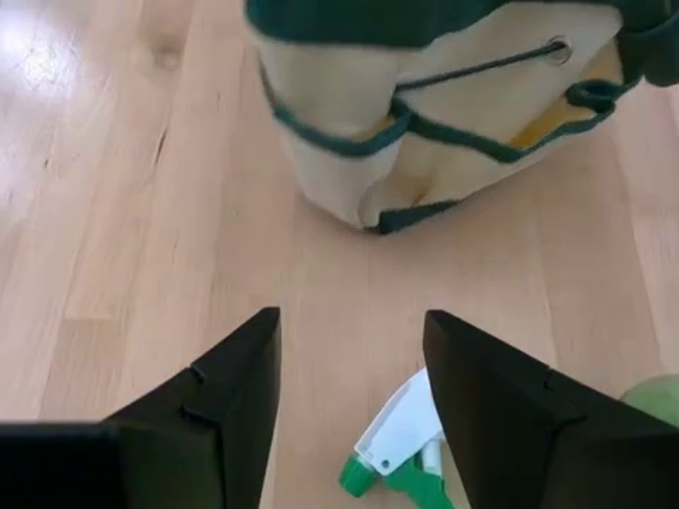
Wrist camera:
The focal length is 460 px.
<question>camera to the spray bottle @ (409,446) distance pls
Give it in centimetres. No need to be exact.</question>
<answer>21 cm.</answer>
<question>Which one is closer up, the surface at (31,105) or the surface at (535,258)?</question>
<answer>The surface at (535,258).</answer>
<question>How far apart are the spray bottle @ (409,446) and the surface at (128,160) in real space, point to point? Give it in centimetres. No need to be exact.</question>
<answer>25 cm.</answer>
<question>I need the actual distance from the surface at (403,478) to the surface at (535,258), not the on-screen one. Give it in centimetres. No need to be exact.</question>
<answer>13 cm.</answer>
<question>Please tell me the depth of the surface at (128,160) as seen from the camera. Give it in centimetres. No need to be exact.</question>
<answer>31 cm.</answer>
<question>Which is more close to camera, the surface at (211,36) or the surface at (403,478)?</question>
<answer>The surface at (403,478).</answer>
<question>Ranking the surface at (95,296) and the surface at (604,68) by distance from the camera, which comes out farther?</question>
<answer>The surface at (95,296).</answer>
